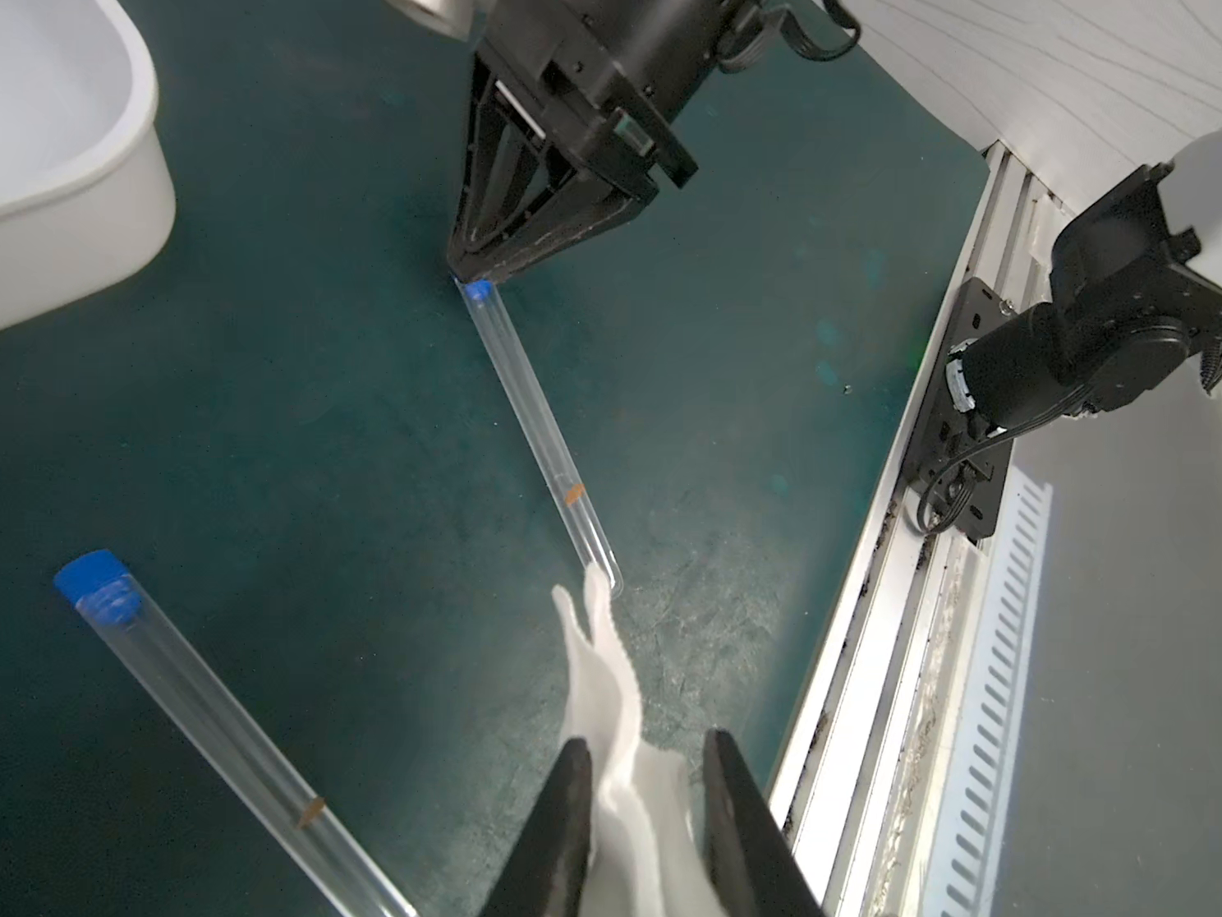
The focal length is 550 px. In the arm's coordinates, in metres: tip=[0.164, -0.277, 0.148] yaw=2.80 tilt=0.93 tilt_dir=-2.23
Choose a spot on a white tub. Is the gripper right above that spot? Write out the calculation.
White tub: at (46, 195)
Going straight down, the gripper lands at: (649, 773)
Offset right in the image ≈ -0.155 m
Offset up in the image ≈ 0.136 m
Image right, in the arm's axes = (cos(yaw), sin(yaw)) = (cos(2.80), sin(2.80)) = (-0.942, 0.335)
Image up, in the arm's axes = (-sin(yaw), cos(yaw)) = (-0.335, -0.942)
Move = offset right · image right + offset up · image up = -0.155 · (-0.942, 0.335) + 0.136 · (-0.335, -0.942) = (0.100, -0.180) m
New position = tip + move = (0.164, -0.277) + (0.100, -0.180) = (0.264, -0.457) m
Length of the move = √(0.100² + (-0.180)²) = 0.206 m
Lined up (within 0.02 m)? 0.206 ≥ 0.02, so no
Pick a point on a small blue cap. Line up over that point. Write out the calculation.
Small blue cap: at (84, 582)
Going straight down, the gripper lands at: (649, 773)
Offset right in the image ≈ -0.139 m
Offset up in the image ≈ 0.045 m
Image right, in the arm's axes = (cos(yaw), sin(yaw)) = (cos(2.80), sin(2.80)) = (-0.942, 0.335)
Image up, in the arm's axes = (-sin(yaw), cos(yaw)) = (-0.335, -0.942)
Move = offset right · image right + offset up · image up = -0.139 · (-0.942, 0.335) + 0.045 · (-0.335, -0.942) = (0.116, -0.089) m
New position = tip + move = (0.164, -0.277) + (0.116, -0.089) = (0.280, -0.366) m
Length of the move = √(0.116² + (-0.089)²) = 0.146 m
Lined up to begin with (within 0.02 m)? 0.146 ≥ 0.02, so no
